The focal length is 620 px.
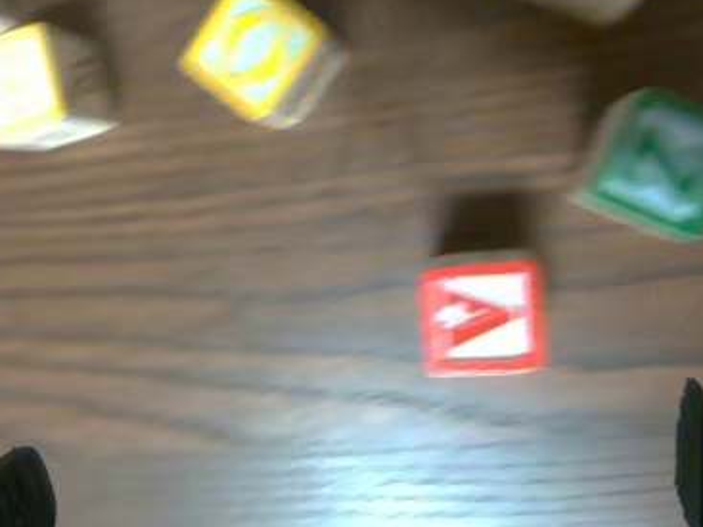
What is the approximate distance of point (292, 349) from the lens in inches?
8.33

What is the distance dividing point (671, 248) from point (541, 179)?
0.140 feet

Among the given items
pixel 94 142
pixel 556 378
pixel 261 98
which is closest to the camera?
pixel 261 98

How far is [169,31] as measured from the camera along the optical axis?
0.676ft

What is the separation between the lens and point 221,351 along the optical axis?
0.712 feet

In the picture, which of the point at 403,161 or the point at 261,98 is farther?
the point at 403,161

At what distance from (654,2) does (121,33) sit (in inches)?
6.61

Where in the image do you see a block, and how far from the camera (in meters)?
(481, 317), 0.166 meters

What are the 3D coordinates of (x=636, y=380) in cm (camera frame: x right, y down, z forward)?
(8.7, 3.6, 19.0)

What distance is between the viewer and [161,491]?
0.229 metres

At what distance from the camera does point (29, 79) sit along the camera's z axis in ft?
0.606

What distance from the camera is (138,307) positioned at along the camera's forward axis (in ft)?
0.726

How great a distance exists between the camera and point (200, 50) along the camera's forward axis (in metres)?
0.173

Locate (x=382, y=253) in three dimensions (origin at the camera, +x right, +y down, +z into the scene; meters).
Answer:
(0.010, -0.003, 0.201)

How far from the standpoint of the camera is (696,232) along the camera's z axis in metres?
0.153

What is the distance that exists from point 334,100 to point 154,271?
3.41 inches

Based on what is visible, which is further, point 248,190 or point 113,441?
point 113,441

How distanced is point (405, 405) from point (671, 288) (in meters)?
0.089
